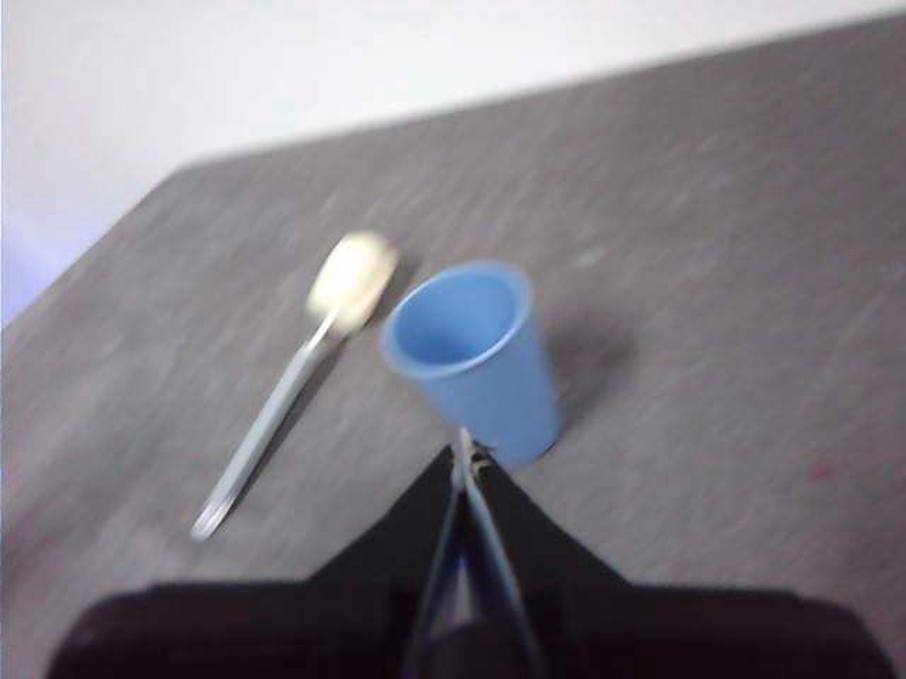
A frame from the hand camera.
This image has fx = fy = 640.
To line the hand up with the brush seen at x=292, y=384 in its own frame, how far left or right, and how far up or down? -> 0.136 metres to the left, 0.146 metres down.
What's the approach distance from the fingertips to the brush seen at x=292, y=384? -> 0.345 metres.
